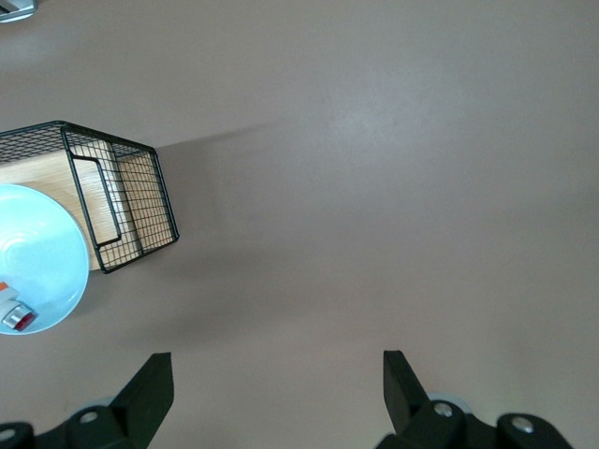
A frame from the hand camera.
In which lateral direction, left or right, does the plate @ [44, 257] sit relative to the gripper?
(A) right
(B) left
B
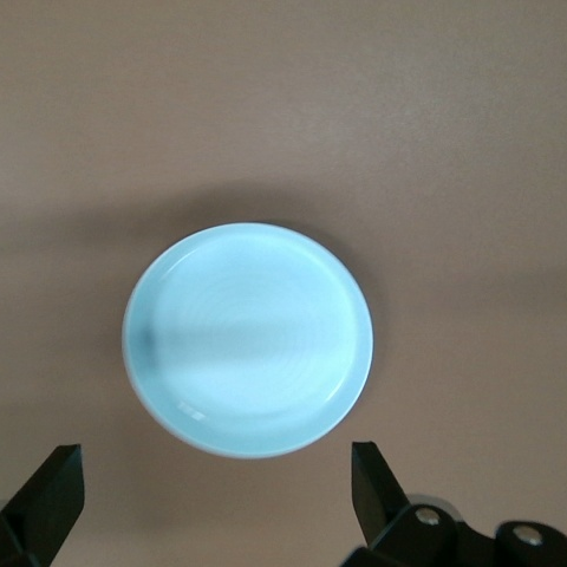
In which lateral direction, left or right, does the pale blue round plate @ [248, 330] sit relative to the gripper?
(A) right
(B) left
A
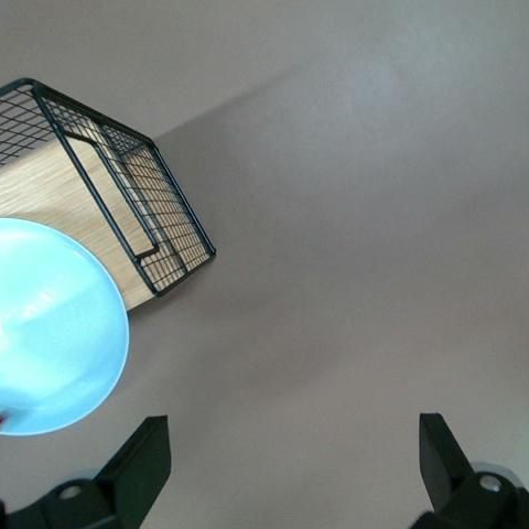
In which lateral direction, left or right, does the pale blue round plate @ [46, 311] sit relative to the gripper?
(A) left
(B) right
A
